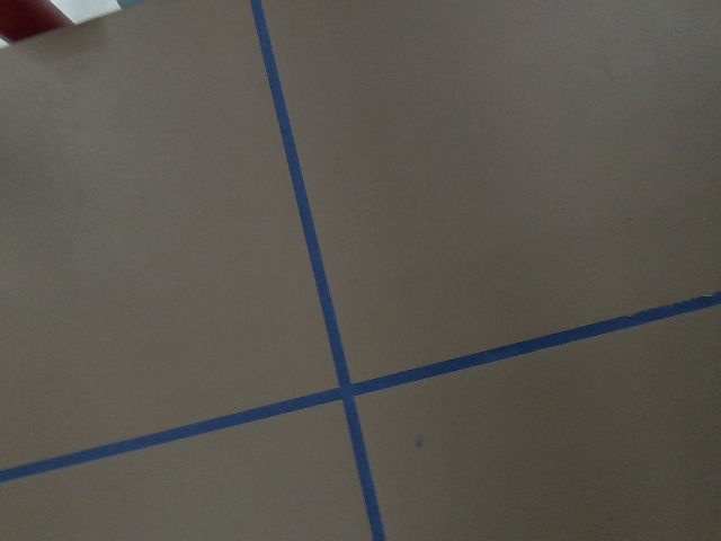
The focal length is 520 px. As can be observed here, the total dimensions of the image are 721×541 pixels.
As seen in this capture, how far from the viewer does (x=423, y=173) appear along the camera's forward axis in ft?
1.444

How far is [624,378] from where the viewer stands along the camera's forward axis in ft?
1.366

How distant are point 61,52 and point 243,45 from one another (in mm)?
158

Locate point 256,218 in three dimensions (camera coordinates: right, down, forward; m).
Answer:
(-0.088, -0.047, 0.441)

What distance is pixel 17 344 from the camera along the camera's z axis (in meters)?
0.426

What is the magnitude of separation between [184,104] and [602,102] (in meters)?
0.357

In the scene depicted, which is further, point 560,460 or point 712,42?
point 712,42

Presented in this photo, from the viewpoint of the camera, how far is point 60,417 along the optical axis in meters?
0.419

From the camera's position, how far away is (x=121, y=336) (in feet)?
1.402

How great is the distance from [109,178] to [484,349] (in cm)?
34.3

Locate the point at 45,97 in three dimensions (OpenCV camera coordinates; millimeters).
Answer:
(-270, -151, 447)

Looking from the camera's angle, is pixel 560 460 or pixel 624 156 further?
pixel 624 156

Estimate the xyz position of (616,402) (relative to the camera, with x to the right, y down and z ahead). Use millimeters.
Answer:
(203, 103, 415)

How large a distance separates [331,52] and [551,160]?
8.19 inches

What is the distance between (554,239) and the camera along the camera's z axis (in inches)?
17.08

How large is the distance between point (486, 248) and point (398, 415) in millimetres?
153

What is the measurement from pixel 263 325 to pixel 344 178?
13.8 cm

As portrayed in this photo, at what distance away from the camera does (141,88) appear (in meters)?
0.450

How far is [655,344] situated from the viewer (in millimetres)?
417

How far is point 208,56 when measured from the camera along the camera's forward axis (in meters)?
0.454
